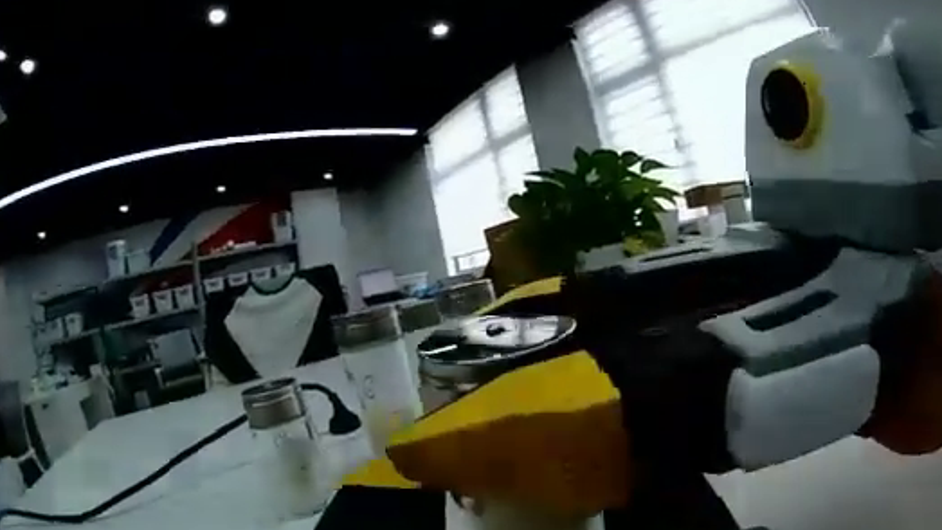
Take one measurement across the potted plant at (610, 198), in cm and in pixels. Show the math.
True size ≈ 33.9 cm
Endpoints: (518, 227), (663, 182)
Apparent size = sqrt((663 - 518)^2 + (227 - 182)^2) = 152 px
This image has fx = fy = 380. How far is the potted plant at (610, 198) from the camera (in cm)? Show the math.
Depth = focal length * true size / apparent size = 380 * 33.9 / 152 = 84.8 cm
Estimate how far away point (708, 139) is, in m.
2.04
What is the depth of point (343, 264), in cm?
467.2
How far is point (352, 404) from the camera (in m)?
0.44
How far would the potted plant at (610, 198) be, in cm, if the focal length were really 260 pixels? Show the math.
Depth = focal length * true size / apparent size = 260 * 33.9 / 152 = 58.0 cm
